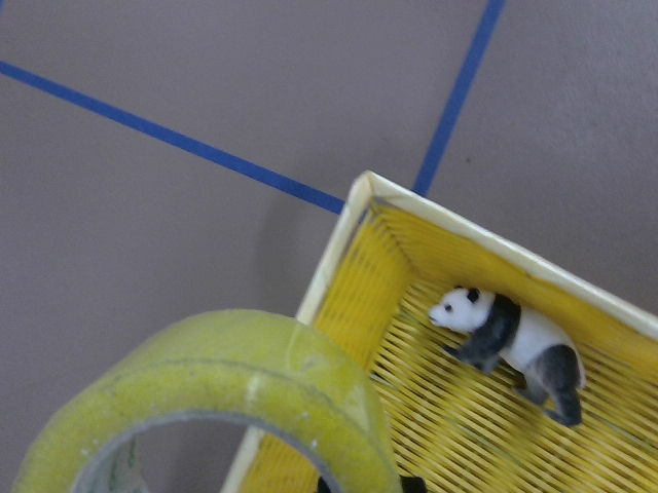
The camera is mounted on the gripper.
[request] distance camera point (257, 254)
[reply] 35.4 centimeters
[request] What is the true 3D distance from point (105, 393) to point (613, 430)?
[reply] 27.9 centimeters
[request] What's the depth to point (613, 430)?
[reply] 27.4 centimeters
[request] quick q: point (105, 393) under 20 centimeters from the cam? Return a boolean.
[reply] true
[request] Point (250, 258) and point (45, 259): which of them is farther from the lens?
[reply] point (45, 259)
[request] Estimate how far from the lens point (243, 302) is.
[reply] 35.5 centimeters
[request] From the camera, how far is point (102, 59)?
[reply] 40.8 centimeters
